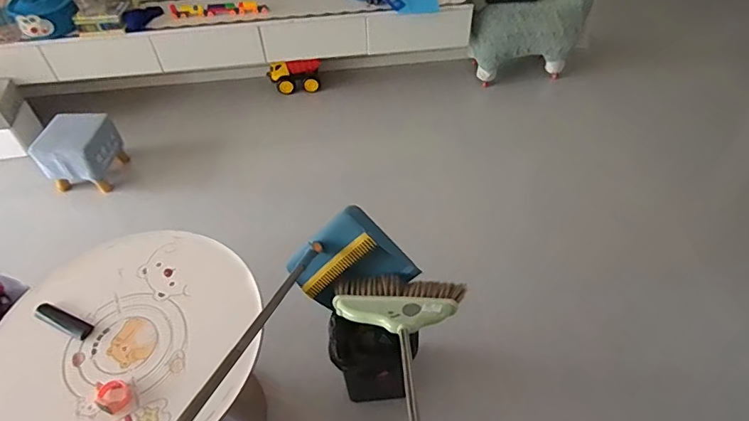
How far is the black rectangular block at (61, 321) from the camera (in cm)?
106.6
